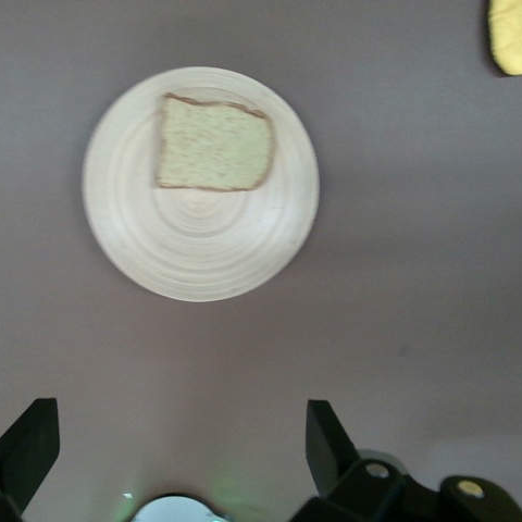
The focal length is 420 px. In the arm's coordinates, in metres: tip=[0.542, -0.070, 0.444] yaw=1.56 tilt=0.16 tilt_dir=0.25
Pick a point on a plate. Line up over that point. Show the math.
Plate: at (197, 245)
Spot straight below the gripper: (188, 235)
Gap right in the picture ≈ 0.012 m
Gap up in the picture ≈ -0.014 m
Picture right, in the arm's axes = (cos(yaw), sin(yaw)) = (cos(1.56), sin(1.56)) = (0.011, 1.000)
Picture up, in the arm's axes = (-sin(yaw), cos(yaw)) = (-1.000, 0.011)
Move = gap right × picture right + gap up × picture up = 0.012 × (0.011, 1.000) + (-0.014) × (-1.000, 0.011) = (0.014, 0.012) m
Target = tip + move = (0.542, -0.070) + (0.014, 0.012) = (0.556, -0.058) m
Distance to move = √(0.014² + 0.012²) = 0.018 m
Lined up already (within 0.02 m)? 0.018 < 0.02, so yes
